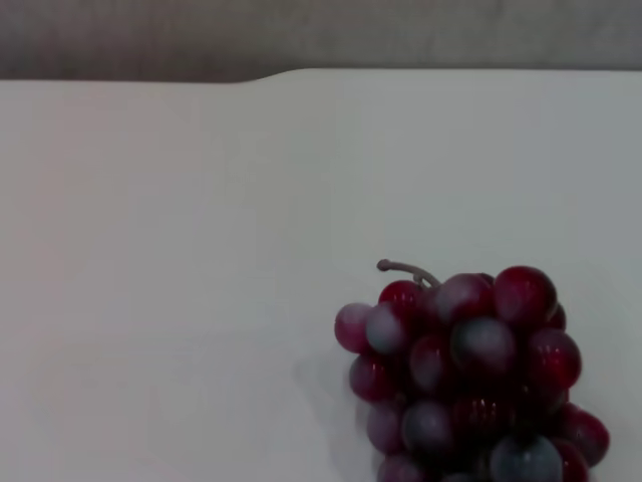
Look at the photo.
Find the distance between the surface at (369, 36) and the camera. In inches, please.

Looks like 17.6in.

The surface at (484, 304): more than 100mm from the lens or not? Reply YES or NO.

YES

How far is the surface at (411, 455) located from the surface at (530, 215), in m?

I get 0.186m.

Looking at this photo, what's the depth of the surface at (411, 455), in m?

0.222m or so.

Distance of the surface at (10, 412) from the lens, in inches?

Close to 10.5in.

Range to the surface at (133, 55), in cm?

It's roughly 47.1cm from the lens.

